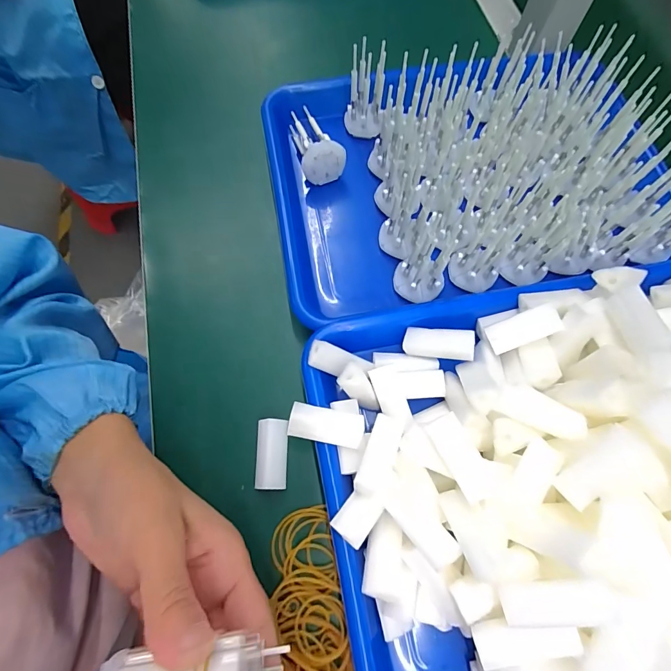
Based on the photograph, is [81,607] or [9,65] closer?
[81,607]

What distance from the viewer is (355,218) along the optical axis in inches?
13.26

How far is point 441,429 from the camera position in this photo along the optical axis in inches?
8.47

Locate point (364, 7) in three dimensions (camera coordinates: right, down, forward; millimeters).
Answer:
(41, -454, 528)

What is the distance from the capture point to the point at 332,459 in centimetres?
23.5

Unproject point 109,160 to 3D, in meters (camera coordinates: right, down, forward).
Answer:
(-0.506, -0.392, 0.853)

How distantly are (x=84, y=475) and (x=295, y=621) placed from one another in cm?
14.9

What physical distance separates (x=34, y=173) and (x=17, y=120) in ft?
1.25

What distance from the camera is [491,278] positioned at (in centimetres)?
30.1

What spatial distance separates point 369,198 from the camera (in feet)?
1.11

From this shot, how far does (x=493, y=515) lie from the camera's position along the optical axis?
0.651 feet

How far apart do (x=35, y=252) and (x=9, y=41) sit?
0.66 m

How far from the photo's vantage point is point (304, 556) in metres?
0.24

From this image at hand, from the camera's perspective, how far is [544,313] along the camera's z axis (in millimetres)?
251

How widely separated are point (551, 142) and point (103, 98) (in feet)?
2.65

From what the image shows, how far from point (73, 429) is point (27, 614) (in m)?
0.09

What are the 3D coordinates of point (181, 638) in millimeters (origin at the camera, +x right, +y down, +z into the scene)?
(-58, 114, 143)

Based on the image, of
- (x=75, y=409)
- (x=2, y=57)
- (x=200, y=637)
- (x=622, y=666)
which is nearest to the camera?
(x=200, y=637)

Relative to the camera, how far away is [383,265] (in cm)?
31.5

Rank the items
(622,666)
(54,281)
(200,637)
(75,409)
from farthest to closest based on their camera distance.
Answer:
(54,281)
(75,409)
(622,666)
(200,637)

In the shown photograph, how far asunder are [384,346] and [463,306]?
6.4 centimetres

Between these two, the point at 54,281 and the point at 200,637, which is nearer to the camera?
the point at 200,637

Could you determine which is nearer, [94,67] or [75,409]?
[75,409]
